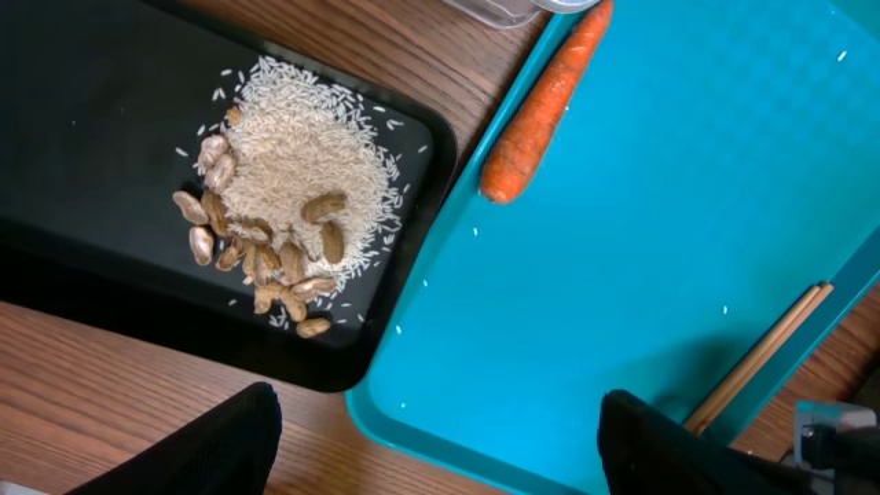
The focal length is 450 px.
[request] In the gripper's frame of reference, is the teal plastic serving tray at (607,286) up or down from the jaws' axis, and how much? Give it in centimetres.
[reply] Down by 9 centimetres.
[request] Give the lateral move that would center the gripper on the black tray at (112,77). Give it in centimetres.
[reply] Left by 18 centimetres.
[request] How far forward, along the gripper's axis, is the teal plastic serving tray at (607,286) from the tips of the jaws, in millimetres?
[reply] 202 millimetres.
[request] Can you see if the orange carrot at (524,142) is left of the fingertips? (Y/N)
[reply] N.
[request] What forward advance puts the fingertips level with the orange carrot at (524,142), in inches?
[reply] 7 inches.
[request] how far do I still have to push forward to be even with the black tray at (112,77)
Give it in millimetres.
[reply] 193 millimetres.
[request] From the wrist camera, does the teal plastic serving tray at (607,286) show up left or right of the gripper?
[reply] Right.
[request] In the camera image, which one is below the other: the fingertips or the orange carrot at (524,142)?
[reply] The fingertips.
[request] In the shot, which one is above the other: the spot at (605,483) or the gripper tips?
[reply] The gripper tips.
